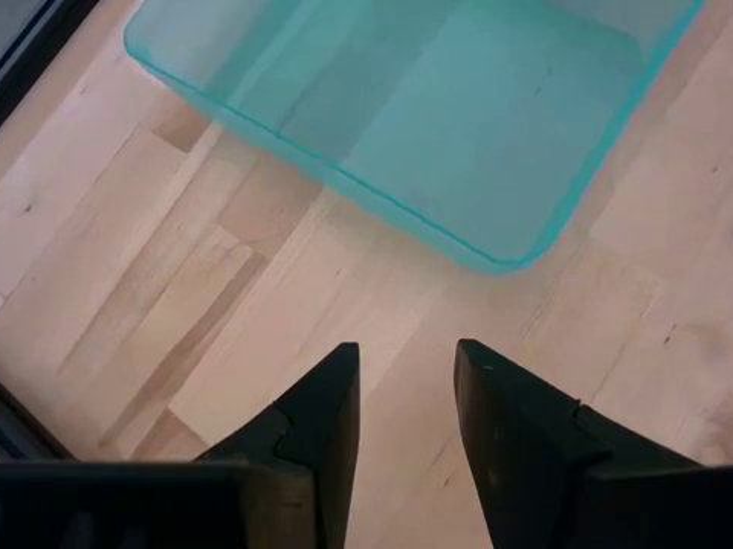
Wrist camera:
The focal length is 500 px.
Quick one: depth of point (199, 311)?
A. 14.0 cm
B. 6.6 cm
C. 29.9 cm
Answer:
C
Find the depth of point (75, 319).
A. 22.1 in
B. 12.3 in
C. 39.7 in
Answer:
B
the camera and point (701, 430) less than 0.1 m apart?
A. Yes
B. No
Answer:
B
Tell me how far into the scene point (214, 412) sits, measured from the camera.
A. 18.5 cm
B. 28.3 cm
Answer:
B
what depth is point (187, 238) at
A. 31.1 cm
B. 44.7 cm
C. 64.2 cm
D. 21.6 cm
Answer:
A
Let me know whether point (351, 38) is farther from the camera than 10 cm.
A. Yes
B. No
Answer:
A
